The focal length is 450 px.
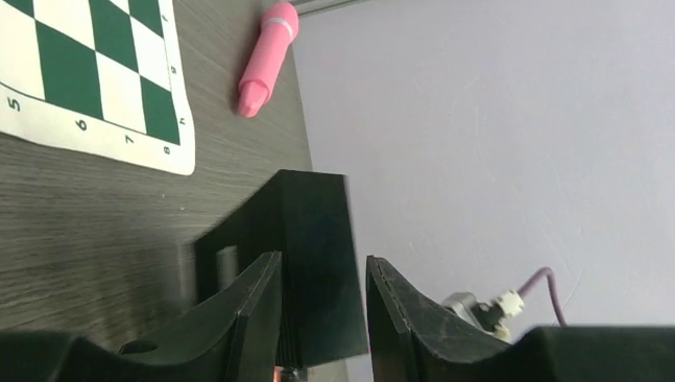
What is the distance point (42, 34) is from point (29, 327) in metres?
0.13

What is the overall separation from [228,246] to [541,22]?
2.180 feet

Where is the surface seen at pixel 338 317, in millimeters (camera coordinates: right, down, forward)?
(0, 47, 164)

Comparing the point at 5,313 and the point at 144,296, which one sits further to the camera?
the point at 144,296

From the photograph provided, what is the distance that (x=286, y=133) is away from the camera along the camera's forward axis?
590 mm

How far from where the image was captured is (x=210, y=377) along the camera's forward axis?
61 millimetres

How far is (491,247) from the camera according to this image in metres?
0.69

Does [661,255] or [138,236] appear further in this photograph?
[661,255]

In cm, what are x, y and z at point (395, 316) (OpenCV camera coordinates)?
(1.2, 2.6, 9.1)

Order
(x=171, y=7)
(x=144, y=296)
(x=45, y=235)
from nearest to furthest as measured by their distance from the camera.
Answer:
(x=45, y=235) → (x=144, y=296) → (x=171, y=7)

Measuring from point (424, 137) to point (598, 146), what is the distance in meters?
0.25

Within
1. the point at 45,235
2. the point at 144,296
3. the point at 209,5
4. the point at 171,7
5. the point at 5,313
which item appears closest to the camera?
the point at 5,313

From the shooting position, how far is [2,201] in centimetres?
16.3

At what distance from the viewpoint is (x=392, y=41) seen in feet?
2.38

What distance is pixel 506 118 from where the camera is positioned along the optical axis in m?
0.69

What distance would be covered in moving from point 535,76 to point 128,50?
1.984 feet

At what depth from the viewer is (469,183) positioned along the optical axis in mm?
697

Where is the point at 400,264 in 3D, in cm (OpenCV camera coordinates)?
(9.8, 11.6, 70.7)

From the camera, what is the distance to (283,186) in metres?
0.17

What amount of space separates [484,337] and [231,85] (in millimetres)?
385

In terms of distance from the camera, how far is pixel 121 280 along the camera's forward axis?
8.62 inches

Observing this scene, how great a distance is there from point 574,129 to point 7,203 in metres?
0.70

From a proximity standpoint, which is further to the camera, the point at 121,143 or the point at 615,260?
the point at 615,260
